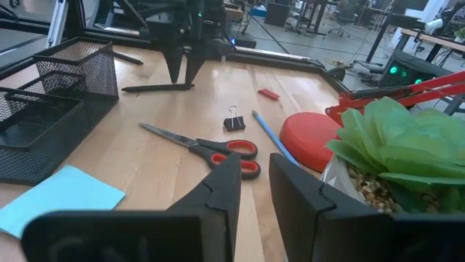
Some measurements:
side shift to align with the small black binder clip (cm; use signs: + is right):
-0.9
the organizer near x=33, y=126 side-to-side offset from the fingertips (cm; count right as positive):
-27.7
hand lateral shift for the red-handled scissors (cm; count right as positive):
-3.9
forward distance from the fingertips along the gripper's pointing direction to the red-handled scissors (cm):
20.2
